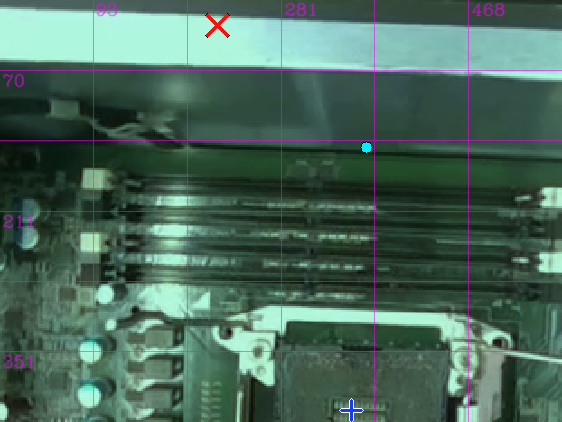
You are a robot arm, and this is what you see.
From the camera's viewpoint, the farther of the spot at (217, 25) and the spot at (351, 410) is the spot at (351, 410).
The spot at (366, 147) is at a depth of 24.0 centimetres.
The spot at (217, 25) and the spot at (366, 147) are 14.7 centimetres apart.
